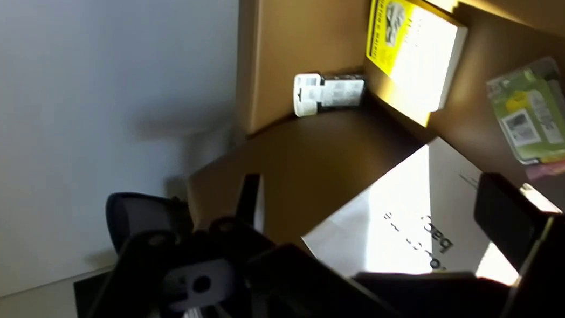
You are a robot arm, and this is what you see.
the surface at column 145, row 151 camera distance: 2.26 m
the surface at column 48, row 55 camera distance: 1.76 m
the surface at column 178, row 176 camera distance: 2.48 m
